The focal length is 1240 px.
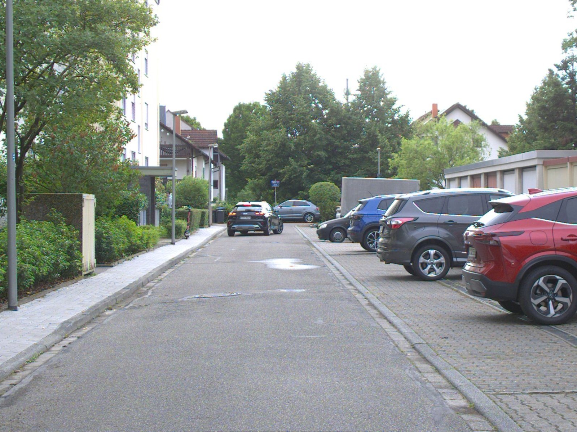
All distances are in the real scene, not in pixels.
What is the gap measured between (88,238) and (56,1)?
16.6 feet

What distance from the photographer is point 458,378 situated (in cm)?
1040

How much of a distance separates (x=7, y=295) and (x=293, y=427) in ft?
30.1

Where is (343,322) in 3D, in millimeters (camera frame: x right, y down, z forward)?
(667, 1280, 14973)

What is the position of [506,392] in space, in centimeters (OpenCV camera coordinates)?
(169, 136, 960)

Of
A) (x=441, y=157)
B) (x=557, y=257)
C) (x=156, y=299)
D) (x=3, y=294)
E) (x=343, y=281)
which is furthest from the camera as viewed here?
(x=441, y=157)

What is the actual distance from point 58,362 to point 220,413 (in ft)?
11.6

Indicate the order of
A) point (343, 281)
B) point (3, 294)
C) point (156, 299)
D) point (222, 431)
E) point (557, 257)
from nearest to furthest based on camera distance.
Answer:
point (222, 431)
point (557, 257)
point (3, 294)
point (156, 299)
point (343, 281)

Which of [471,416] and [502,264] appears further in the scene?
[502,264]

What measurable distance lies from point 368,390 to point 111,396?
2.00 metres

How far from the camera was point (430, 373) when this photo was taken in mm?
10850

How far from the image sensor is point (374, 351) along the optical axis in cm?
1218

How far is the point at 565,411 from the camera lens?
8.69 metres

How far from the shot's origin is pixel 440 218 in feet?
75.8

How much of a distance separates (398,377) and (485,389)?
99cm

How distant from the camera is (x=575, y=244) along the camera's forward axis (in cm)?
1458

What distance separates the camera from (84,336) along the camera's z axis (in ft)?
45.9

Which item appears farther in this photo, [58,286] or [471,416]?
[58,286]

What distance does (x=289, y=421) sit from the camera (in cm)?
830

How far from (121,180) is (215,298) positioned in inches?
386

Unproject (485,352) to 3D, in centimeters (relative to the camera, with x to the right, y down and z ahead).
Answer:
(195, 135, 1231)

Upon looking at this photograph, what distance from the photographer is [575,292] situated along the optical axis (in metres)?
14.8

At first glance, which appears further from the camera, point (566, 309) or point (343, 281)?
point (343, 281)
